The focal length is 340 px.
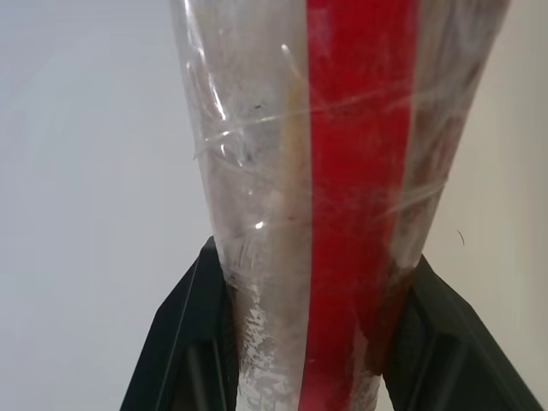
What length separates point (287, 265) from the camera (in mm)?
63

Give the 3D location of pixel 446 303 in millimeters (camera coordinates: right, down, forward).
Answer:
(33, 18, 65)

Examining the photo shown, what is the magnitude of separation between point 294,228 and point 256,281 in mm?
14

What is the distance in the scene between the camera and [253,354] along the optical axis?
7.2cm

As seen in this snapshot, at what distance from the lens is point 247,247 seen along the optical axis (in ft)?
0.21

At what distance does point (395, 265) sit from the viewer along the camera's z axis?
64 mm

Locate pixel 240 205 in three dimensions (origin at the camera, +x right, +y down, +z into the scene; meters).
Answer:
(-0.006, -0.001, 0.063)

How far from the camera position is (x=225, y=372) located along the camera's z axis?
0.211 ft

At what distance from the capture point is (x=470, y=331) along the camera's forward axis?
6.3 centimetres

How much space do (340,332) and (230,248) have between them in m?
0.03

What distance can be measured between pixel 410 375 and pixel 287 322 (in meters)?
0.03

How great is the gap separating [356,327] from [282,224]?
26mm

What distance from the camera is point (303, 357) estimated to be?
6.9 centimetres

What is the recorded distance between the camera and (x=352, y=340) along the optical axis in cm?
6.8

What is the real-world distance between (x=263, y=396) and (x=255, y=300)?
0.084 ft

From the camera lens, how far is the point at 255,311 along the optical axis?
0.07m

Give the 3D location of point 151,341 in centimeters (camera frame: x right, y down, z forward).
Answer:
(-2.3, 2.5, 6.2)

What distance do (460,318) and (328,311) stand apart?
0.083 ft
